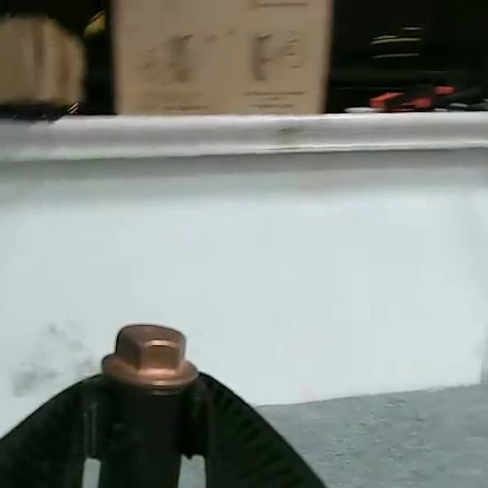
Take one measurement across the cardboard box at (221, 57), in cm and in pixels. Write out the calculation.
Real size ≈ 18.6 cm
Edge pixels: (115, 57), (329, 57)
Size in the image = 329 - 115 = 214 px
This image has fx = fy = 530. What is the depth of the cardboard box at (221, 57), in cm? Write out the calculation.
Distance from the camera = focal length × real size / size in the image = 530 × 18.6 / 214 = 46.1 cm
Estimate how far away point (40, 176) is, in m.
0.425
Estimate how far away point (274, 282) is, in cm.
48.3
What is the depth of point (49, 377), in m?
0.463
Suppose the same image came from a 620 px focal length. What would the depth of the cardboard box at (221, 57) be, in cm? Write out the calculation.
Distance from the camera = focal length × real size / size in the image = 620 × 18.6 / 214 = 53.9 cm
